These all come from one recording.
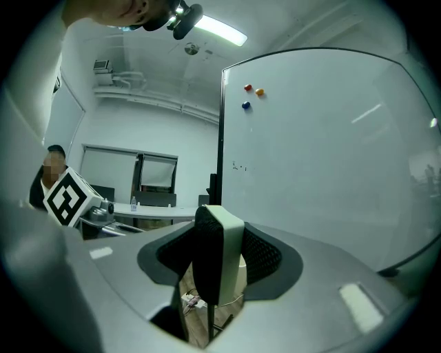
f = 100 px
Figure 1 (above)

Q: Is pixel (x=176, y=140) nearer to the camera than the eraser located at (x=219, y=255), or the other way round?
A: Should be the eraser located at (x=219, y=255).
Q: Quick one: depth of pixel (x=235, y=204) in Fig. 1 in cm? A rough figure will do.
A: Somewhere near 28 centimetres.
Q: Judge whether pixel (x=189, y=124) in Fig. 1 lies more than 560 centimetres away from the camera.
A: No.
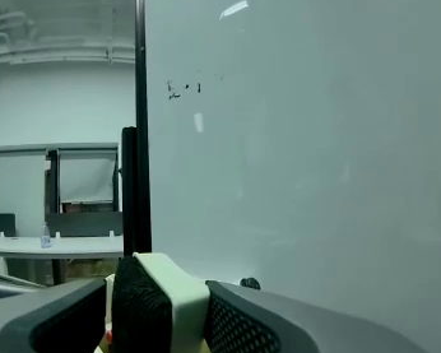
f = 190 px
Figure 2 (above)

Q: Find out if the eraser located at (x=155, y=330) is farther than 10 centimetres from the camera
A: No.
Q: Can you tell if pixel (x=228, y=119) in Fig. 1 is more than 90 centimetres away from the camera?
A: No.
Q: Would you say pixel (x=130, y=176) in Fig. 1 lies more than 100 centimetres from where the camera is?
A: Yes.
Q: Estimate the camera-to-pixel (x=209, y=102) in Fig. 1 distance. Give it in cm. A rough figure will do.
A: It's about 237 centimetres away.
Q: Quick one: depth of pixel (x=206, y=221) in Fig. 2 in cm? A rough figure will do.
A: 16 centimetres.
